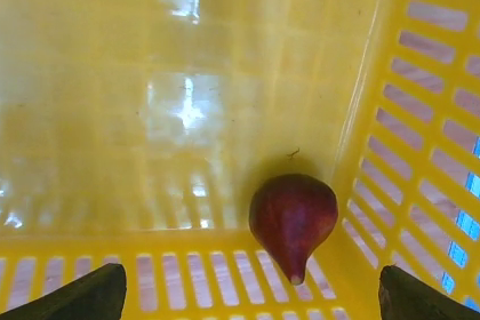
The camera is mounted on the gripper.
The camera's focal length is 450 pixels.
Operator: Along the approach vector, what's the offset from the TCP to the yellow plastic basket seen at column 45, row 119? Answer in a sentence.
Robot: Along the gripper's pointing direction, the yellow plastic basket lies ahead of the fingertips by 9.3 cm.
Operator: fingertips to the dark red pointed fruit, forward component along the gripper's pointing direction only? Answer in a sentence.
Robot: The fingertips would draw level with the dark red pointed fruit after a forward move of 7.3 cm.
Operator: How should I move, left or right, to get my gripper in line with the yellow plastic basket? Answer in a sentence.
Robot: With respect to the fingers, the yellow plastic basket is located on the left.
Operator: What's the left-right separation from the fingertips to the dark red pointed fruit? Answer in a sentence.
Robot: Laterally, the dark red pointed fruit lies away from the gripper tips by 1.9 cm right.
